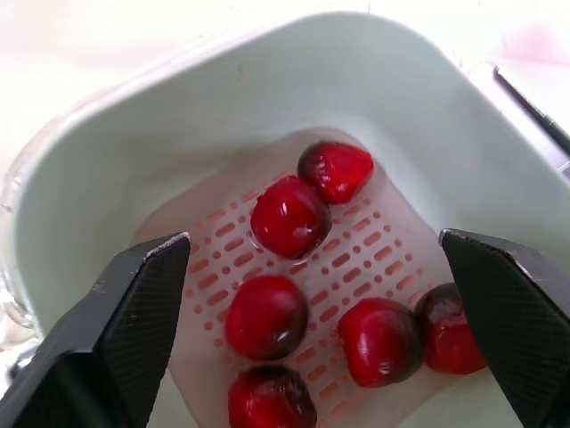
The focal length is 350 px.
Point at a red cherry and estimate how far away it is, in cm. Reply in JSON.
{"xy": [378, 332], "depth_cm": 12.3}
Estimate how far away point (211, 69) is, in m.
0.109
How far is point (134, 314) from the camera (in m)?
0.064
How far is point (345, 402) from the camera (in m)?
0.132
